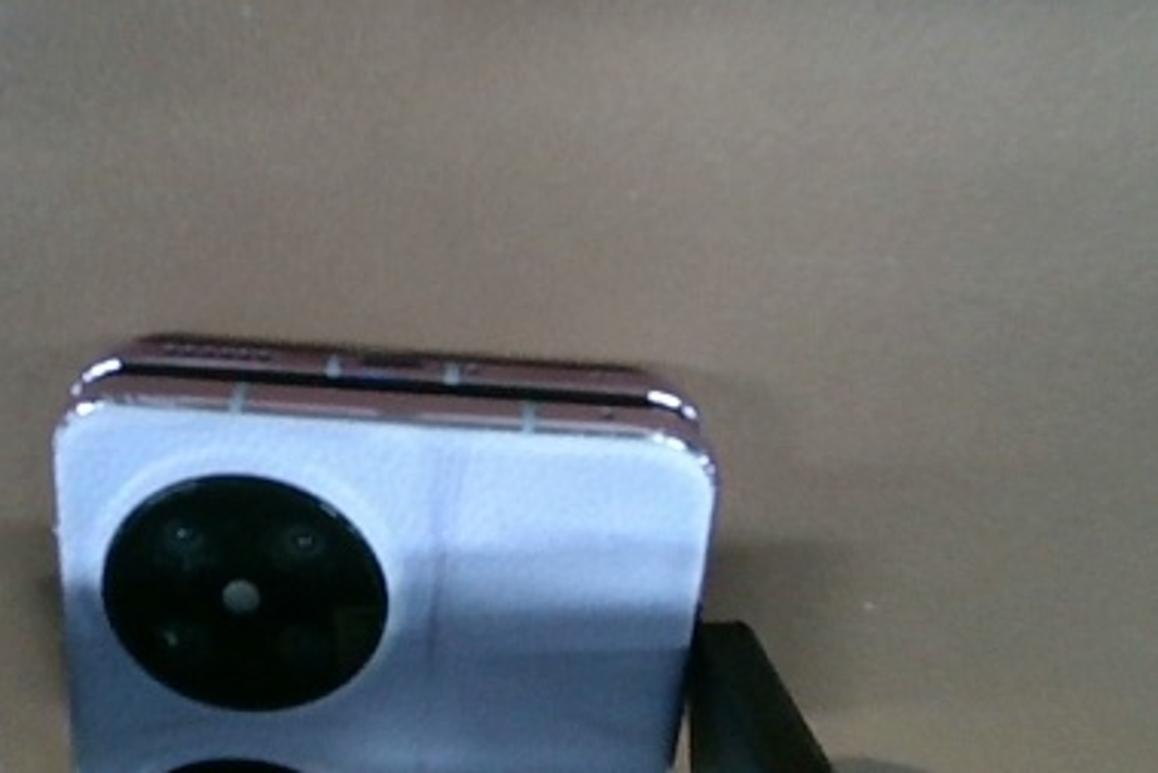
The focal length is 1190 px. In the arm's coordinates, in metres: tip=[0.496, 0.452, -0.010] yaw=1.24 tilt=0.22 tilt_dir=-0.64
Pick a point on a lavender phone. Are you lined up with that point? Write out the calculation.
Lavender phone: at (386, 673)
Where the gripper would land: (342, 645)
Gap right in the image ≈ 0.008 m
Gap up in the image ≈ 0.017 m, ignoring height (the point only appears below the landing spot because of the viewpoint)
Image right, in the arm's axes = (cos(yaw), sin(yaw)) = (cos(1.24), sin(1.24)) = (0.325, 0.946)
Image up, in the arm's axes = (-sin(yaw), cos(yaw)) = (-0.946, 0.325)
Move = gap right × image right + gap up × image up = 0.008 × (0.325, 0.946) + 0.017 × (-0.946, 0.325) = (-0.013, 0.013) m
Goal = tip + move = (0.496, 0.452) + (-0.013, 0.013) = (0.483, 0.465) m
Length of the move = √((-0.013)² + 0.013²) = 0.018 m
Lined up (within 0.02 m)? 0.018 < 0.02, so yes
